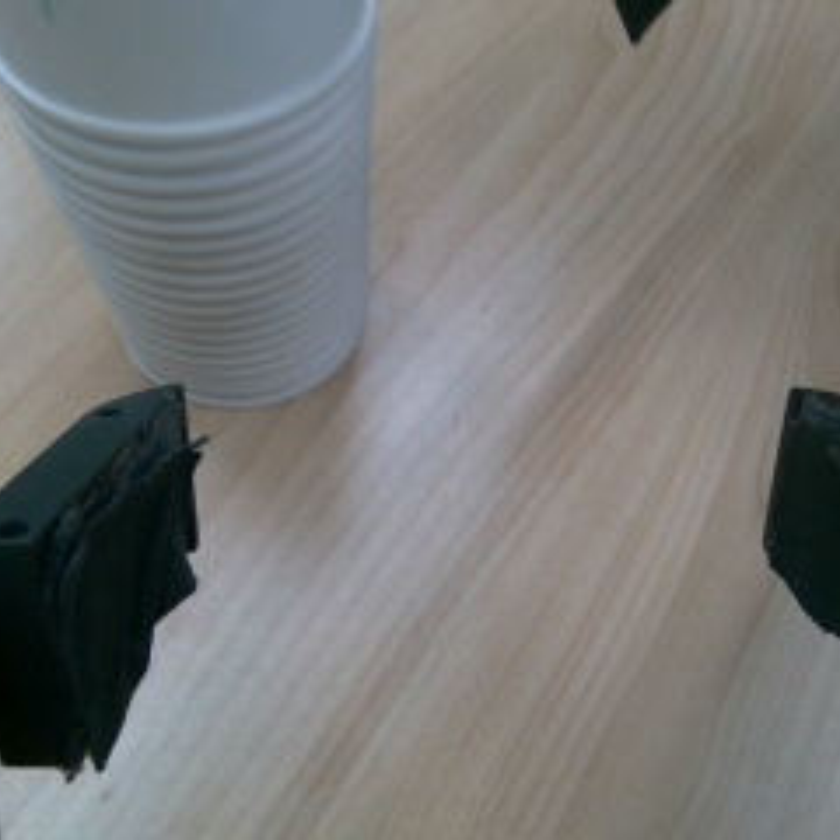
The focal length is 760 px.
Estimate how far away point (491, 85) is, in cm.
27.6
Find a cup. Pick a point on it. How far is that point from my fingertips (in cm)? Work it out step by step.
Where the fingertips would meet: at (473, 433), depth ~ 11.2 cm
Cup: at (190, 103), depth ~ 12.3 cm
Forward = object depth - fingertip depth = 12.3 - 11.2 = 1.1 cm
Right of the fingertips ~ -4.5 cm
Down from the fingertips ~ -5.3 cm
Distance = sqrt(forward**2 + right**2 + down**2) = sqrt(1.1**2 + (-4.5)**2 + (-5.3)**2) = 7.0 cm
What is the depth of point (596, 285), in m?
0.235
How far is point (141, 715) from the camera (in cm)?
17.0
